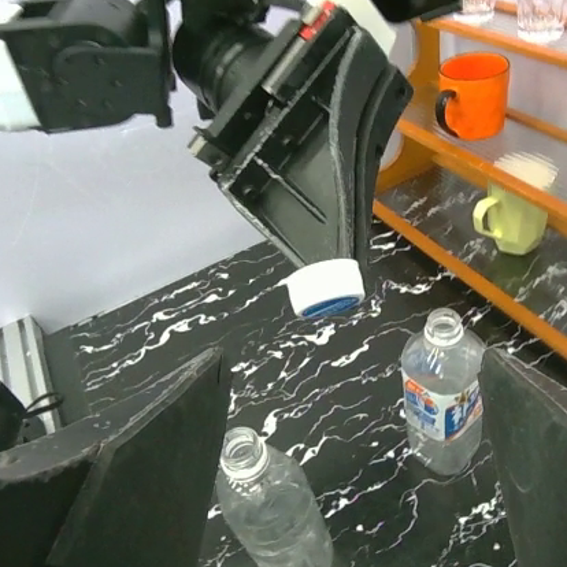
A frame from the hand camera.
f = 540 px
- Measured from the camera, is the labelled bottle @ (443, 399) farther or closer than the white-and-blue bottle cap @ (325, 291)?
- farther
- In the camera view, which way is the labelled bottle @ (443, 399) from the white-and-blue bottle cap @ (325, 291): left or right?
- right
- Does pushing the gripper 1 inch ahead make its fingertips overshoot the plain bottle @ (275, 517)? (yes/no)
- no
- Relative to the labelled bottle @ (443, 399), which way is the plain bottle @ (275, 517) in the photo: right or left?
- left
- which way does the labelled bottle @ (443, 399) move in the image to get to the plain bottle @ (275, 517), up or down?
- down
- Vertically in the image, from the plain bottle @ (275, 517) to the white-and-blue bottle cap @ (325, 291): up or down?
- up
